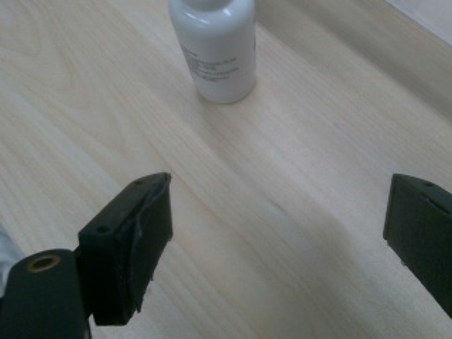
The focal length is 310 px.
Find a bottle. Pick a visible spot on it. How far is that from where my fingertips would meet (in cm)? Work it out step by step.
Where the fingertips would meet: pixel (273, 187), depth: about 11.2 cm
Bottle: pixel (215, 48), depth: about 10.9 cm
Ahead = object depth - fingertip depth = 10.9 - 11.2 = -0.3 cm
Right of the fingertips: about -2.1 cm
Down from the fingertips: about -5.0 cm
Straight-line distance = sqrt(ahead^2 + right^2 + down^2) = sqrt((-0.3)^2 + (-2.1)^2 + (-5.0)^2) = 5.4 cm
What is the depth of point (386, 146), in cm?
14.1
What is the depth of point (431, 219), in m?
0.076
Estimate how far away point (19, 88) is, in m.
0.153
